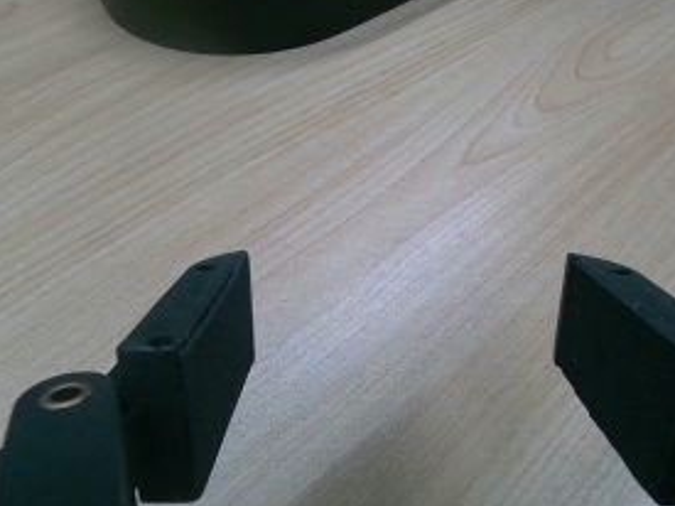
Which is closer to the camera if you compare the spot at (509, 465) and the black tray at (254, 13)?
the spot at (509, 465)
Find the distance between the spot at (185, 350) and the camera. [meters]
approx. 0.070 m
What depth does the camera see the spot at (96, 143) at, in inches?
approx. 7.9 in
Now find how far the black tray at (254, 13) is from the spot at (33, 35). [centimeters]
approx. 10.6 cm
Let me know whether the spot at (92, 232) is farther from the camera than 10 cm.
yes
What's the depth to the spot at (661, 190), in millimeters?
approx. 182 mm
